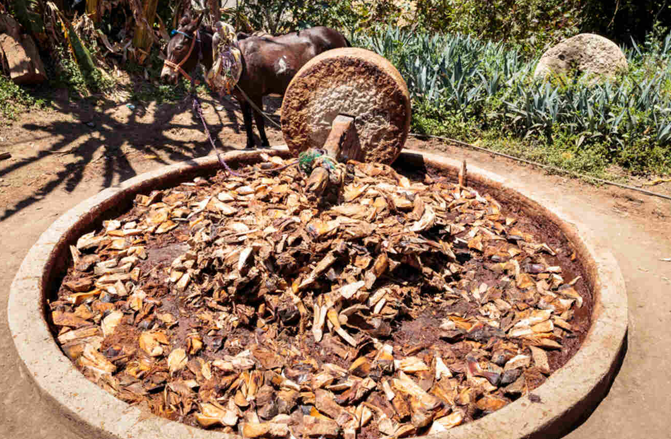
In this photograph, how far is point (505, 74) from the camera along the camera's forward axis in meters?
6.14

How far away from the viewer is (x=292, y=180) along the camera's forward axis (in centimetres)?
357

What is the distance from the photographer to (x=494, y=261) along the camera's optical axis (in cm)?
326

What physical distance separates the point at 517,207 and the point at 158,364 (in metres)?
2.82

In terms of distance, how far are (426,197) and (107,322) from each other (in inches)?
91.1

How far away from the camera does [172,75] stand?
446 cm

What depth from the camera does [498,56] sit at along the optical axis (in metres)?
6.47

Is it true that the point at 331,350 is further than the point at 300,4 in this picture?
No

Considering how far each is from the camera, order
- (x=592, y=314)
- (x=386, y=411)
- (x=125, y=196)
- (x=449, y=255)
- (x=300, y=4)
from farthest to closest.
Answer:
(x=300, y=4), (x=125, y=196), (x=449, y=255), (x=592, y=314), (x=386, y=411)

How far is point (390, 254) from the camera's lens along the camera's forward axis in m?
2.79

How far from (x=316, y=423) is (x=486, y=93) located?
16.7ft

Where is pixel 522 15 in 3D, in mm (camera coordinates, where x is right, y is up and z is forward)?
(3300, 3602, 8312)

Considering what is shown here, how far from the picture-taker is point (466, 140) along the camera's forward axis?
18.7ft

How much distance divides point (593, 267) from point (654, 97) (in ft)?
11.5

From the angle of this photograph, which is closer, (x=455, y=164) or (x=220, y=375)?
(x=220, y=375)

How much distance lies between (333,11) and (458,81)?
3.63 m

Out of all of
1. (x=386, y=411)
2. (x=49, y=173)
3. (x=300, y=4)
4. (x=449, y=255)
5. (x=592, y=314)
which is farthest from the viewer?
(x=300, y=4)

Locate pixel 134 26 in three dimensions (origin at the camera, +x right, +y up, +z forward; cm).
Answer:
(-325, 312, 757)

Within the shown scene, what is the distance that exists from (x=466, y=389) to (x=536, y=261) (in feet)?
4.29

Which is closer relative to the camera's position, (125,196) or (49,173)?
(125,196)

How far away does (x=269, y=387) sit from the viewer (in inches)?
88.7

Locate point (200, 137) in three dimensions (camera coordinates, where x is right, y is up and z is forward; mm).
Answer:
(-1691, 1026, 5881)

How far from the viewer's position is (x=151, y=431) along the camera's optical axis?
1853 millimetres
